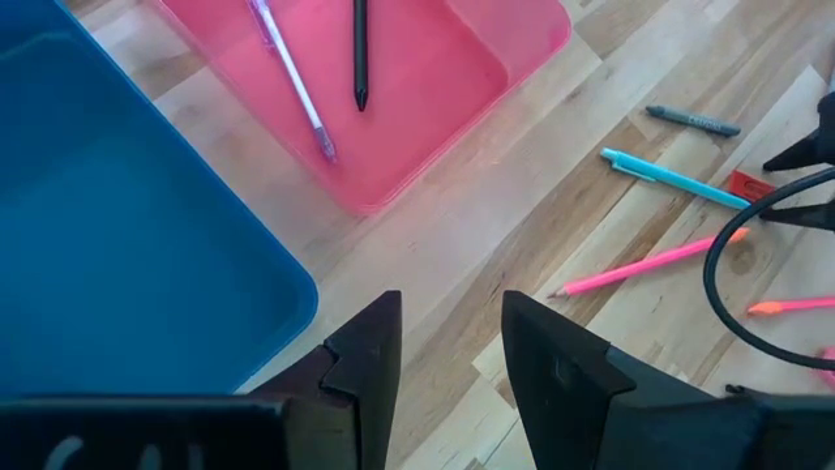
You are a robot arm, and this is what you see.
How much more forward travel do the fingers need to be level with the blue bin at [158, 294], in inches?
About 5.1 in
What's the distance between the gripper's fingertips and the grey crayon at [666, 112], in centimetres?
About 32.9 cm
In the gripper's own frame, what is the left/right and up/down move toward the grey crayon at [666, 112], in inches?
7.6 in right, 1.4 in up
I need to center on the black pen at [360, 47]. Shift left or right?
Left
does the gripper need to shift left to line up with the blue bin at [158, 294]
Yep
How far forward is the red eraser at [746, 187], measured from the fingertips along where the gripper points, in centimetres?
About 25.0 cm
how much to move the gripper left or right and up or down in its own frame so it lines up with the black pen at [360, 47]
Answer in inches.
2.1 in left, 3.2 in up
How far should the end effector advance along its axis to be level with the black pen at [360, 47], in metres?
About 0.228 m
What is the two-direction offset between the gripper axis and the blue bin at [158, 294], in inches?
6.7 in left, 2.5 in down
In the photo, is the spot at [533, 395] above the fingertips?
Nope
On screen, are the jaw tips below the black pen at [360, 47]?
Yep
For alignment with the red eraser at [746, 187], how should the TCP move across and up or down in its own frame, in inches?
10.4 in right, 0.9 in down
